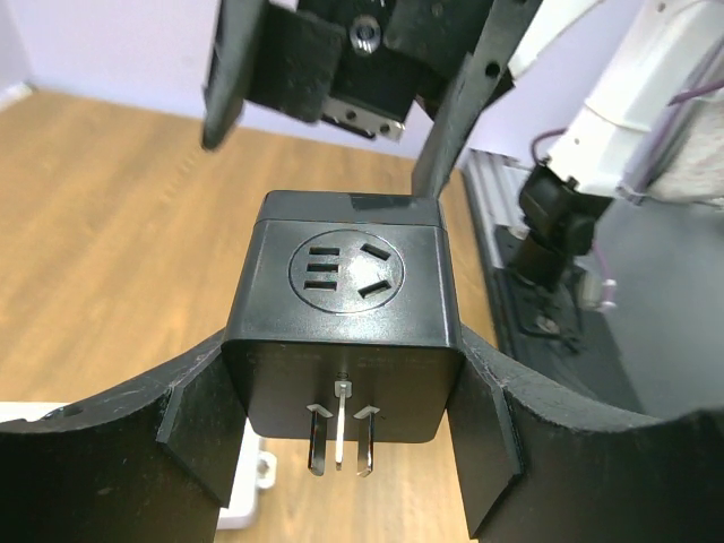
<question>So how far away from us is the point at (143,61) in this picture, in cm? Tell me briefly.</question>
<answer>In this image, the depth of the point at (143,61) is roughly 70 centimeters.</answer>
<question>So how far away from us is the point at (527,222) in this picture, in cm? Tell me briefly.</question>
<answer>In this image, the depth of the point at (527,222) is roughly 51 centimeters.</answer>
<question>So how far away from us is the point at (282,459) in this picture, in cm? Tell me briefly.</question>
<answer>In this image, the depth of the point at (282,459) is roughly 34 centimeters.</answer>
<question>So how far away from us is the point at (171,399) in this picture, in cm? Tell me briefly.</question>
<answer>In this image, the depth of the point at (171,399) is roughly 8 centimeters.</answer>
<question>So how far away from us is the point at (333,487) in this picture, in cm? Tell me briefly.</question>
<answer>In this image, the depth of the point at (333,487) is roughly 33 centimeters.</answer>
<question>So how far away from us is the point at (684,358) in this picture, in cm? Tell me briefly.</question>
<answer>In this image, the depth of the point at (684,358) is roughly 50 centimeters.</answer>
